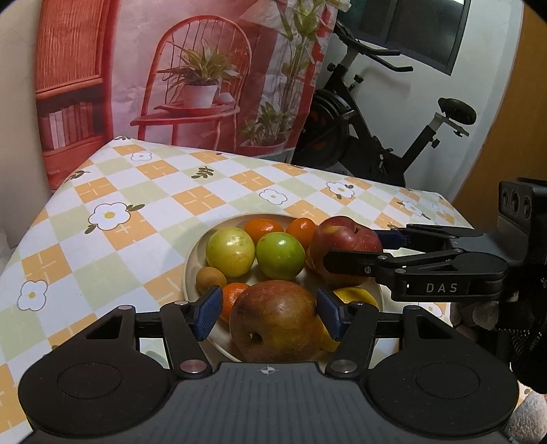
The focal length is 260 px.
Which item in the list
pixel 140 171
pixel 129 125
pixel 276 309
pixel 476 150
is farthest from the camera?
pixel 476 150

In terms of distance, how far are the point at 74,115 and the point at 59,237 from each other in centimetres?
45.4

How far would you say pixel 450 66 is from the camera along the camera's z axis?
3.148 ft

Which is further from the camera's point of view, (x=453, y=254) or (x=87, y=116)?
(x=87, y=116)

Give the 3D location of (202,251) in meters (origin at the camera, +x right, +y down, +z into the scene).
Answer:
(-0.063, 0.019, 0.237)

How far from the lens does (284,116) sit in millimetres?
1157

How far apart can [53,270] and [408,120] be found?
5.365ft

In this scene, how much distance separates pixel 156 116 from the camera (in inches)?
26.59

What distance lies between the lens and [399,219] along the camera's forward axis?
1.424ft

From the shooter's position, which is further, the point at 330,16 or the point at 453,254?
the point at 330,16

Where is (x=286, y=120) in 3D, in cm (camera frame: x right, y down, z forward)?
(8.6, -54.7, 117.9)

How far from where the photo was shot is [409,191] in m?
0.574

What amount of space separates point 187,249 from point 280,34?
981 mm

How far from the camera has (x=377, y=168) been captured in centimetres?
122.7

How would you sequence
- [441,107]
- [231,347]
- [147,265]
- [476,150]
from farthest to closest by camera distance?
1. [476,150]
2. [441,107]
3. [147,265]
4. [231,347]

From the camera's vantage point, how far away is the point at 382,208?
44.8 cm

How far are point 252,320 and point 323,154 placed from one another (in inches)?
55.76

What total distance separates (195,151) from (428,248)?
1.390 ft

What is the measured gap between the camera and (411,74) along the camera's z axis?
3.651 ft

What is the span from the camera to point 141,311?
0.193 m

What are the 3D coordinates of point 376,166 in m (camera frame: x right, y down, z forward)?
(0.566, -0.337, 1.227)

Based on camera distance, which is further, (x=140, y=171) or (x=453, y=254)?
(x=140, y=171)

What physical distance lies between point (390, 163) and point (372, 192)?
859 millimetres
